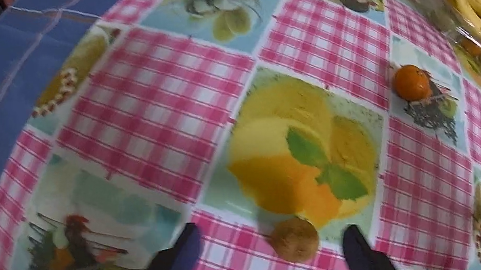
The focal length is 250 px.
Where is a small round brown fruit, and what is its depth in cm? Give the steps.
Pixel: (295, 237)
Opposite edges: (273, 248), (317, 233)
Size in the image = sqrt((317 - 273)^2 + (248 - 233)^2) = 46 px
True size: about 2.5 cm
Distance = focal length * true size / size in the image = 250 * 2.5 / 46 = 13.6 cm
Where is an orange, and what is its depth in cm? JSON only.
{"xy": [411, 86], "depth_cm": 18.8}
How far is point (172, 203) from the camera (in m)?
0.139
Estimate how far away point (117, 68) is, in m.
0.160
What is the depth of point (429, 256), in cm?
15.9
